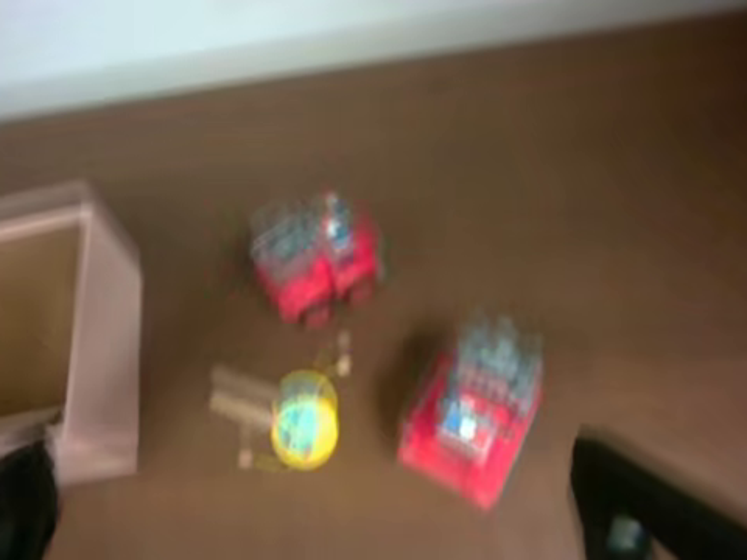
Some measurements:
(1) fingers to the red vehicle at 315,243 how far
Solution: About 11.6 inches.
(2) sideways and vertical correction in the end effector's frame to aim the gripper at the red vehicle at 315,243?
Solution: 0.4 inches right, then 2.5 inches down.
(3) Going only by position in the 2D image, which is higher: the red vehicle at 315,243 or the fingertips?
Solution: The red vehicle at 315,243.
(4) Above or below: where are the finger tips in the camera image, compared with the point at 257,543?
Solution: Above.
